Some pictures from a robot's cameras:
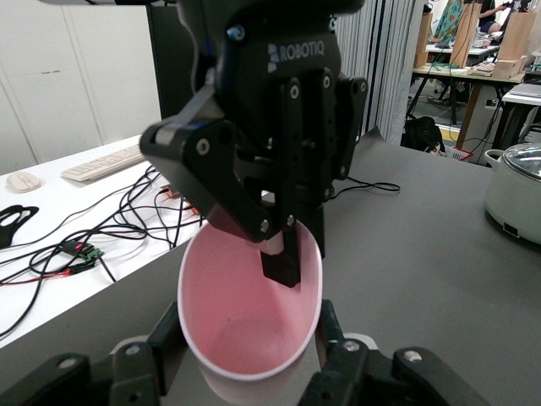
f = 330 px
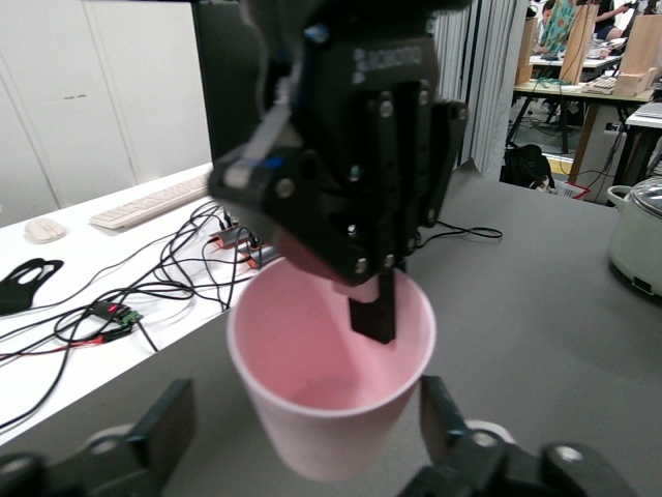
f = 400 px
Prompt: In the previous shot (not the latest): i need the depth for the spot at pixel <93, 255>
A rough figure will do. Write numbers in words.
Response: sixty-four centimetres

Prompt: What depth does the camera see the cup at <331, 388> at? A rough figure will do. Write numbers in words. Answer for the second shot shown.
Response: twenty-three centimetres

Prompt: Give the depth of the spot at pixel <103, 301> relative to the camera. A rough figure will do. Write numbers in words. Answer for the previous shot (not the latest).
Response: fifty-four centimetres

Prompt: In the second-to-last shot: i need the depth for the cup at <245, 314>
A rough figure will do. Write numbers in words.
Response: nineteen centimetres

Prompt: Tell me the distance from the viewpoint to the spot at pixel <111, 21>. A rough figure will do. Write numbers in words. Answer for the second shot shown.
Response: one hundred ninety centimetres

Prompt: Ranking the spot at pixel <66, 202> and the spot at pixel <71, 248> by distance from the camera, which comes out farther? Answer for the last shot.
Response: the spot at pixel <66, 202>

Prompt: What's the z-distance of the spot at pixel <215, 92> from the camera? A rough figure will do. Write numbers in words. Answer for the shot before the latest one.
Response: twelve centimetres

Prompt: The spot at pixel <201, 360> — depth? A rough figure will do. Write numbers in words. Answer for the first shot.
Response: twelve centimetres

